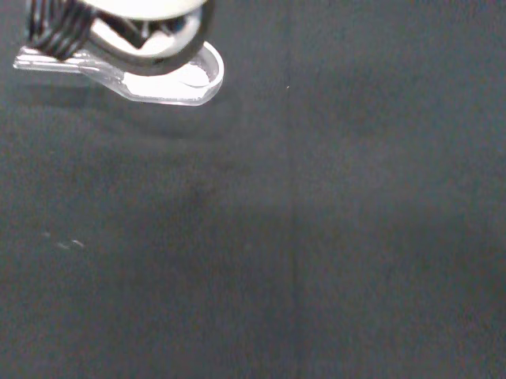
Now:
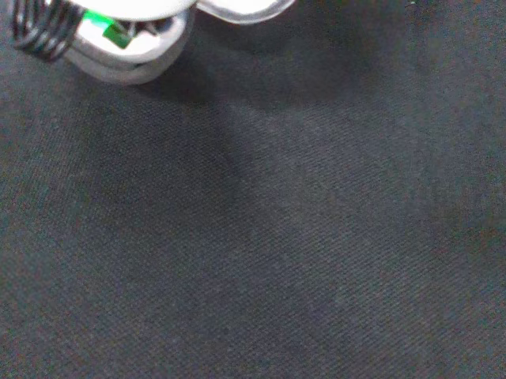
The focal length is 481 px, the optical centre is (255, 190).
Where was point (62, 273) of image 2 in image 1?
[123, 245]
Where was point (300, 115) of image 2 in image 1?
[230, 157]
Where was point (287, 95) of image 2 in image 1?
[223, 147]
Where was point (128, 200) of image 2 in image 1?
[148, 209]
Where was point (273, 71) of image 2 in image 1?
[215, 135]
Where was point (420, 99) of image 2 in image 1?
[293, 141]
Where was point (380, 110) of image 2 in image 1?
[272, 149]
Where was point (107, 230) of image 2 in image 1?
[140, 224]
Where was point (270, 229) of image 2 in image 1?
[217, 216]
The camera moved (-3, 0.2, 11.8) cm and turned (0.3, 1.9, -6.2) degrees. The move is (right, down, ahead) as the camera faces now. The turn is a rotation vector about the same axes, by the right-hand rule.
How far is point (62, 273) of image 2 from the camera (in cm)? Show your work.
In image 1: (123, 245)
Lens distortion: small
Corrected for the turn = (123, 245) rotated by (-0.3, -1.9, 6.2) degrees = (100, 233)
Shift in y = 233 - 273 = -40 px
Pixels from centre = 233 - 190 = 43 px
Depth = (focal length * move down - pixels from centre * move ahead) / shift = (481 * 0.2 - 43 * 11.8) / (-40) = (96.2 - 507.4) / (-40) = -411.2 / (-40) = 10.3 cm
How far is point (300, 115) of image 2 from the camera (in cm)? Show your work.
In image 1: (230, 157)
Lens distortion: small
Corrected for the turn = (230, 157) rotated by (-0.3, -1.9, 6.2) degrees = (218, 156)
Shift in x = 218 - 300 = -82 px
Pixels from centre = 218 - 255 = -37 px
Depth = (focal length * move right - pixels from centre * move ahead) / shift = (481 * (-3) - (-37) * 11.8) / (-82) = (-1443 - (-436.6)) / (-82) = -1006.4 / (-82) = 12.3 cm
